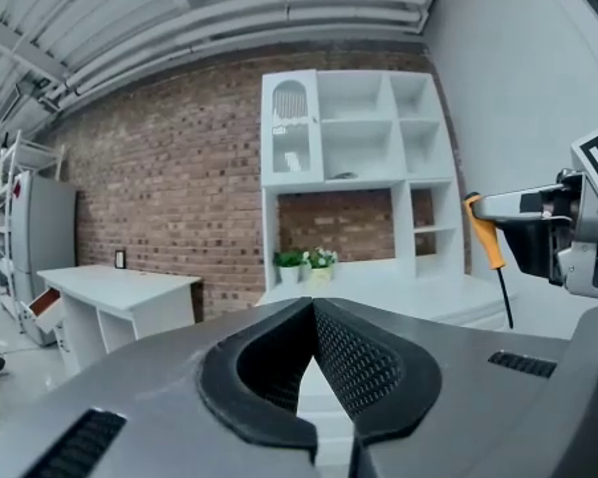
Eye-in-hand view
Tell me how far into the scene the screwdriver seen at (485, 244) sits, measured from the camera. 19.1 cm
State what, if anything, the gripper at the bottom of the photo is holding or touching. The gripper at the bottom isn't holding or touching anything that can be seen.
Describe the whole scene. A room with a brick wall and exposed ceiling pipes holds a white shelving unit with a desk surface, with potted plants standing on it. To the left are another white desk with an open drawer and a grey refrigerator. Dark gripper fingers fill the bottom of the view, and on the right another robotic gripper is by an orange-handled screwdriver.
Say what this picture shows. A wide-angle view from a robot's gripper shows a room with white furniture against a brick wall, with a second robotic gripper and an orange-handled tool on the right.
